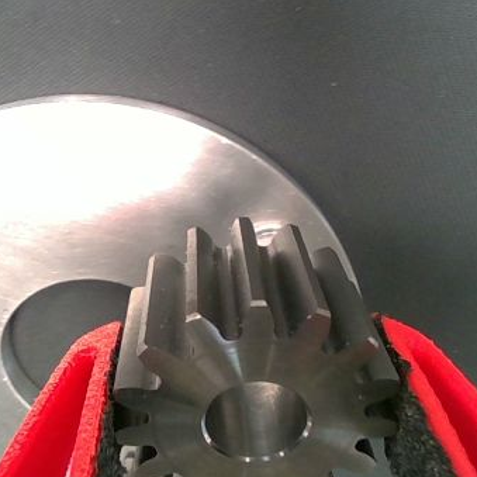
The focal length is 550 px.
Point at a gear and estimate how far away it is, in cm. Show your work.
Pixel: (255, 366)
Endpoints: (116, 368), (391, 361)
Apparent span = sqrt((391 - 116)**2 + (368 - 361)**2) = 275 px
Physical span ~ 4.0 cm
Distance = focal length * physical span / apparent span = 550 * 4.0 / 275 = 8.0 cm
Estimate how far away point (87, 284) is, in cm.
13.7
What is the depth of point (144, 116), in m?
0.115
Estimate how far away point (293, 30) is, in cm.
11.3
